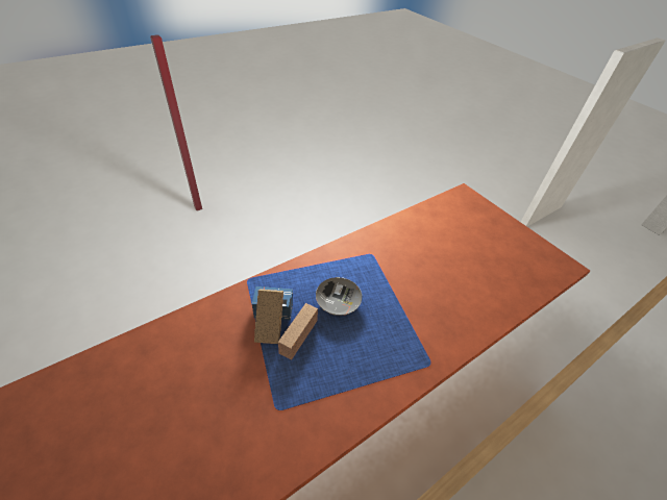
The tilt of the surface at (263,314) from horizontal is 43°.
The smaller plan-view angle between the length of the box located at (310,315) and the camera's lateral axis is 63°.
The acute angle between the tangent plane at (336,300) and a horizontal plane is 0°.
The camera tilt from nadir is 44°.
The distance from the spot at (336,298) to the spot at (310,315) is 5.2 inches.
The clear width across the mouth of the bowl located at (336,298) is 5.2 inches.
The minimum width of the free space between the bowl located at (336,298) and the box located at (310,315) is 0.7 inches.
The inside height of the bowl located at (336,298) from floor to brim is 1.3 inches.
